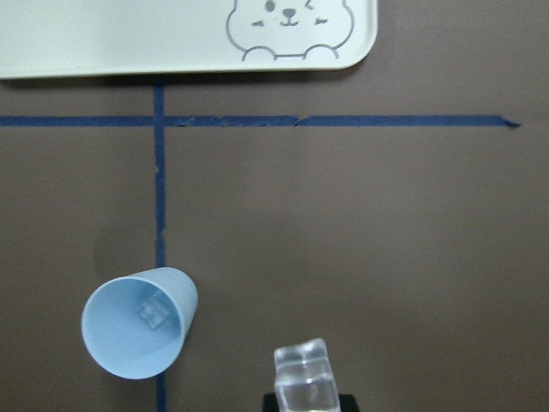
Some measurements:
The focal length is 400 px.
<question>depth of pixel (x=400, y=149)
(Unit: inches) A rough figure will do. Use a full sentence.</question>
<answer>The photo places pixel (x=400, y=149) at a depth of 12 in.</answer>
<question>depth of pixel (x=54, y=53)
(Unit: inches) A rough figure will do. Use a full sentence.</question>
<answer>The photo places pixel (x=54, y=53) at a depth of 12 in.</answer>
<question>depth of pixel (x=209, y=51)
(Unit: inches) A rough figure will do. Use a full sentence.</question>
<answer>The photo places pixel (x=209, y=51) at a depth of 12 in.</answer>
